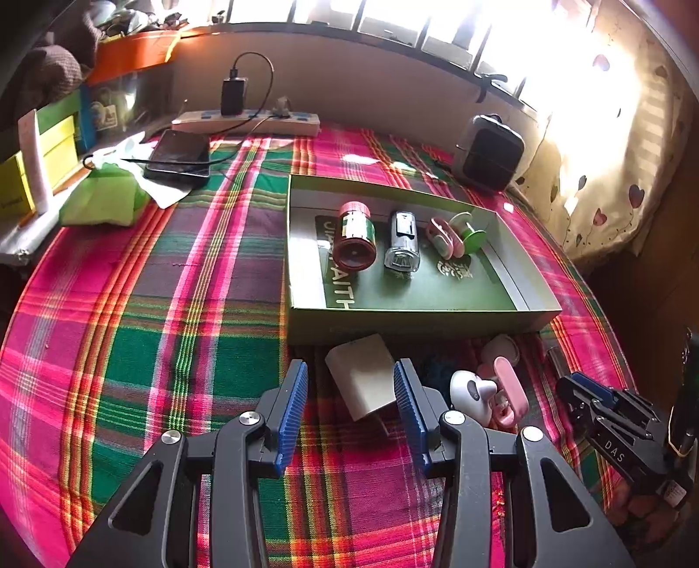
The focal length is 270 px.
> If the photo is rotated 180 degrees, on which side of the power strip does the green spool appear, left or right?
Left
> Comparing closeness to the camera, which of these claims is accurate: the red-capped bottle at column 355, row 238 is nearer or the power strip is nearer?
The red-capped bottle is nearer
> To give the green spool more sideways clearance from the white charger block at column 363, row 385, which way should the green spool be slid in the image, right or left?
Right
> If the image were spun a whole turn in its own plane, would the power strip lie to the right or left of the white charger block at column 363, row 385?
Left
> If my eyes are on the pink clip and I'm where the camera is, should I glance left or right to spot the phone?
Left
> If a divider is placed between the phone and the pink clip, on which side of it in the image does the phone end up, left or right?
Left
